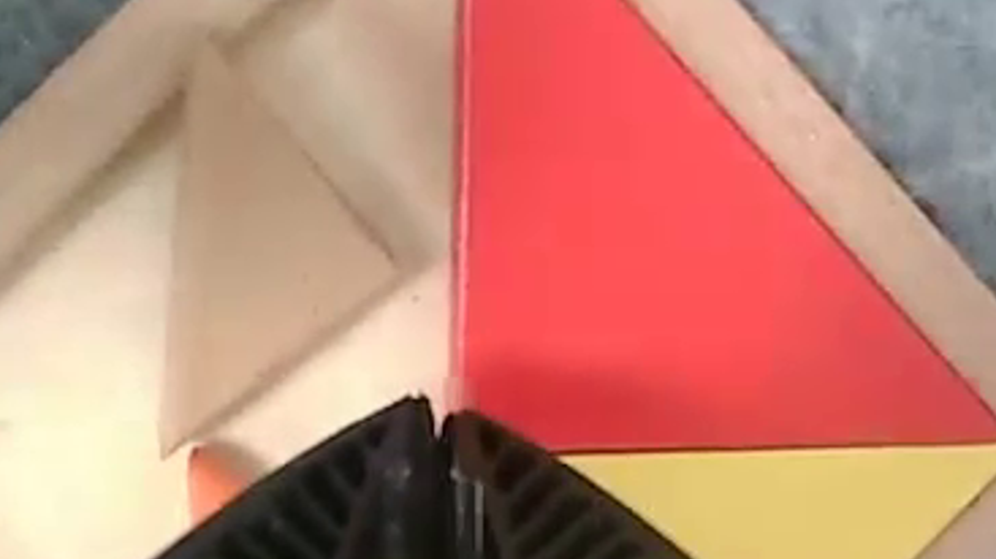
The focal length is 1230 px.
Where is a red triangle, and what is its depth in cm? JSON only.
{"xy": [655, 299], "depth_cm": 14.2}
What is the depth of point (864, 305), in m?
0.146
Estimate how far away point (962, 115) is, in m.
0.151
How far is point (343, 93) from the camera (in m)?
0.139
